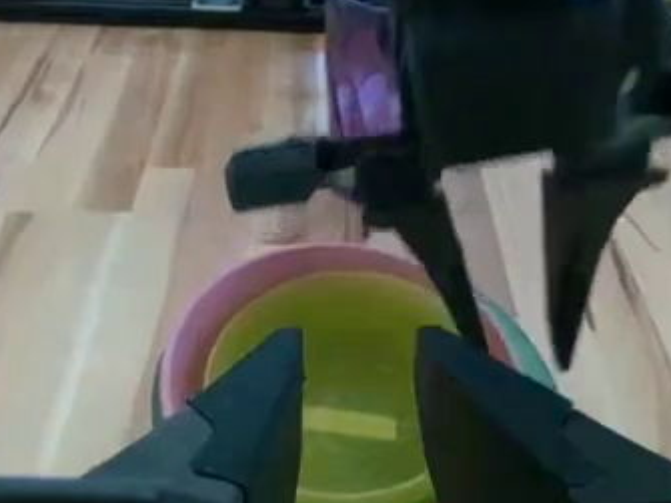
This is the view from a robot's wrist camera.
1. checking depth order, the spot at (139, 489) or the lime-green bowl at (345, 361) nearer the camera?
the spot at (139, 489)
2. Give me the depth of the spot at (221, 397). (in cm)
approx. 7.6 cm
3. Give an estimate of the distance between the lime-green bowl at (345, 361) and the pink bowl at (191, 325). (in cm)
approx. 8.2 cm
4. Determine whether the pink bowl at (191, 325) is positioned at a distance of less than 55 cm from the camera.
yep
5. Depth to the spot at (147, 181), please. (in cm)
approx. 49.0 cm
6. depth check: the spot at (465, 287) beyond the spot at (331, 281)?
nope
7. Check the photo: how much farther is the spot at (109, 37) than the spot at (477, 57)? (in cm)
approx. 46.5 cm
